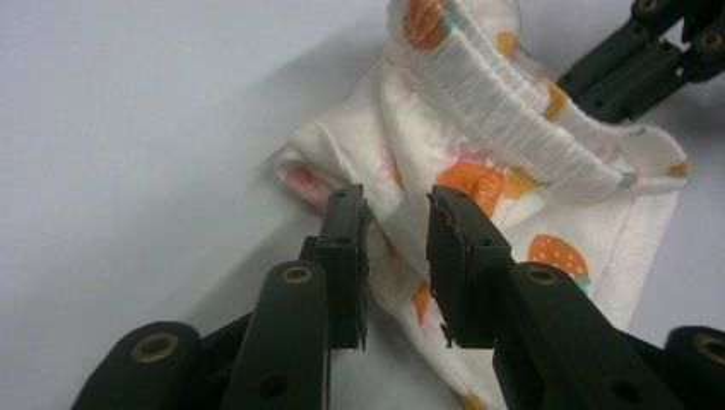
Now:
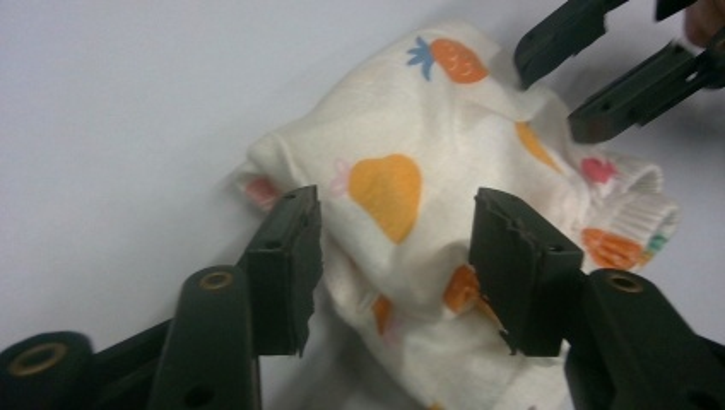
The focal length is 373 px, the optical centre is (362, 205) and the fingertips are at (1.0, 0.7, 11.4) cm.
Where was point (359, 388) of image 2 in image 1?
[403, 377]
